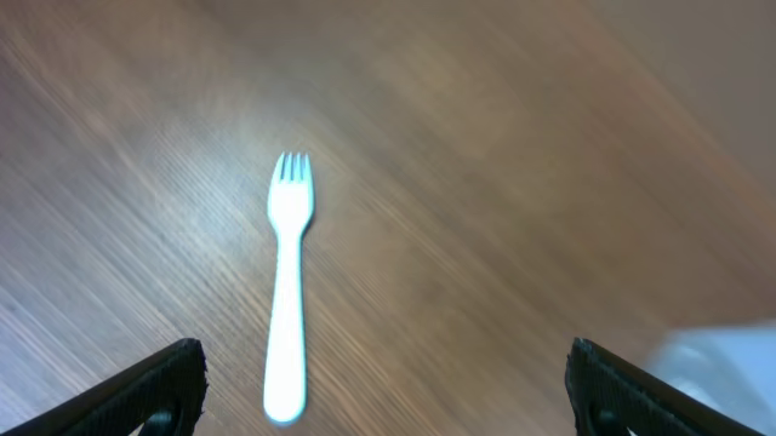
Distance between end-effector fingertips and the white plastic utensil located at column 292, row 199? 0.173 meters
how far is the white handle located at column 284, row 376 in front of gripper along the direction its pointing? 0.088 meters
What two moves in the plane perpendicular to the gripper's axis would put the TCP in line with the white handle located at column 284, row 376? Left 0.058 meters, down 0.104 meters
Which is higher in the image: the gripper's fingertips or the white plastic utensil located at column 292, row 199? The white plastic utensil located at column 292, row 199
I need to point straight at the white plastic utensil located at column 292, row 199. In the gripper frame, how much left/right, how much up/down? Left 0.061 meters, down 0.027 meters
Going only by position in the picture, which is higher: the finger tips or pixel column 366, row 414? The finger tips
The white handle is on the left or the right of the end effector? Left
